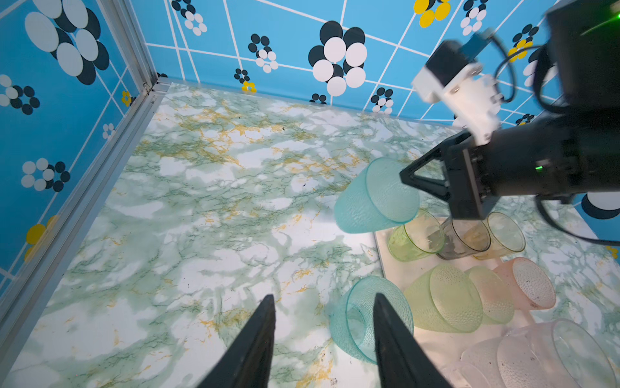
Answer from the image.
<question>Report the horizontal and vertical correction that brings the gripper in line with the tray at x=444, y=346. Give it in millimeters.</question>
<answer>right: 191 and down: 283</answer>
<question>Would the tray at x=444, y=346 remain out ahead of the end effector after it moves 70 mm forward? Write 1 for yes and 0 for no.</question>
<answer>1</answer>
